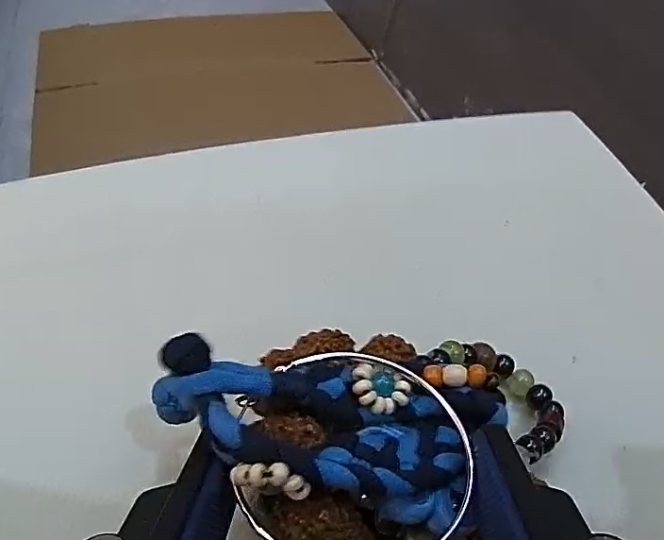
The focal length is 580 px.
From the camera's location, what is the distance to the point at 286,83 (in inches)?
41.13

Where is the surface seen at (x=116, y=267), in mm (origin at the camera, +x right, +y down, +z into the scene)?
(-67, -1, 173)

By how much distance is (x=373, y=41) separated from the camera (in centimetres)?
114.0

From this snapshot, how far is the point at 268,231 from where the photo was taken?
0.636 ft

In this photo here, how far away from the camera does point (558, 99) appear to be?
725 millimetres

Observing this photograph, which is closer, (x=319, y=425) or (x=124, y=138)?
(x=319, y=425)

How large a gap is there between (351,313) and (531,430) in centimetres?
6.5

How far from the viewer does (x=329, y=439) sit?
0.113m

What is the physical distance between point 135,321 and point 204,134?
0.798 m

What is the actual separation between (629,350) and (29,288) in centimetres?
20.4

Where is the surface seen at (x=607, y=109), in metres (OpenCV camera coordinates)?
(0.344, -0.204, 0.650)

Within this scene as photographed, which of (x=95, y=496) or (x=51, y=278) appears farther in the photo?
(x=51, y=278)

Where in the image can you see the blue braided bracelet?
[346,434]

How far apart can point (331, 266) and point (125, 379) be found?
7.5cm

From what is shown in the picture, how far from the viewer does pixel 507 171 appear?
0.787 ft

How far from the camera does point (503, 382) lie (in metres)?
0.169

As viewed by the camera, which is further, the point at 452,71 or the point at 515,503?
the point at 452,71

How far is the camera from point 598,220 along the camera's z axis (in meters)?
0.231
